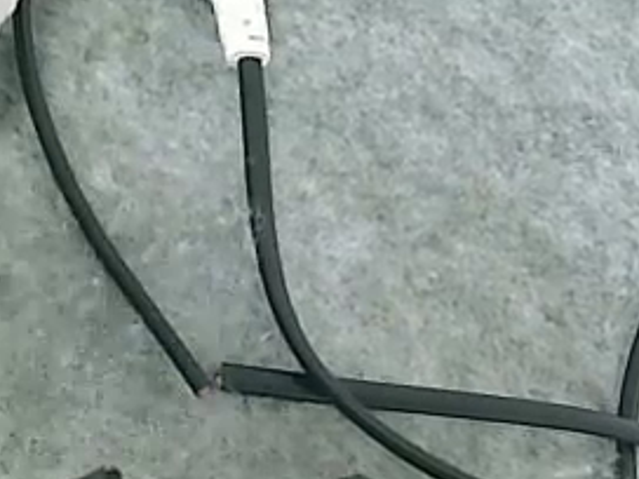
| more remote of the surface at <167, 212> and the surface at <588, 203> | The surface at <588, 203>. |
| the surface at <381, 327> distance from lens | 20.2 cm. |
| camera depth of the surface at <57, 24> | 20.3 cm. |
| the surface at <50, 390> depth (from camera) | 16.8 cm. |
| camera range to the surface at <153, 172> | 19.7 cm. |
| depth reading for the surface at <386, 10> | 24.2 cm. |
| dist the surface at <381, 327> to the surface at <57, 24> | 8.5 cm. |
